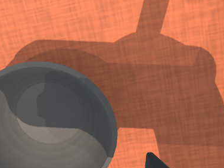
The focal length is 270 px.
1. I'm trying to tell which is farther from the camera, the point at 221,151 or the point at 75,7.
the point at 221,151
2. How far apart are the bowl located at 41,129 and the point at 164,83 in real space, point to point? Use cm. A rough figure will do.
around 9 centimeters
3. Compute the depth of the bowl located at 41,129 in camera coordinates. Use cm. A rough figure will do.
around 19 centimeters
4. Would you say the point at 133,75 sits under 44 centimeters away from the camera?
yes
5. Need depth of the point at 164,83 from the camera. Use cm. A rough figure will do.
around 19 centimeters
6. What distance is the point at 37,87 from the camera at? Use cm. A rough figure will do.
around 18 centimeters
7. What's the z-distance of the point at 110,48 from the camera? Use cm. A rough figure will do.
around 18 centimeters
